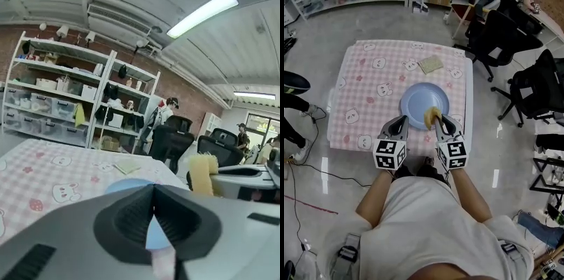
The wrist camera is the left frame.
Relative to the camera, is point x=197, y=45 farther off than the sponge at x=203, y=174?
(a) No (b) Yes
b
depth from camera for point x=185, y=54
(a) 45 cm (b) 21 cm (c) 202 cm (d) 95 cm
c
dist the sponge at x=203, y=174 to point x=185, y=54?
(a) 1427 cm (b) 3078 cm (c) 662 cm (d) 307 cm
d
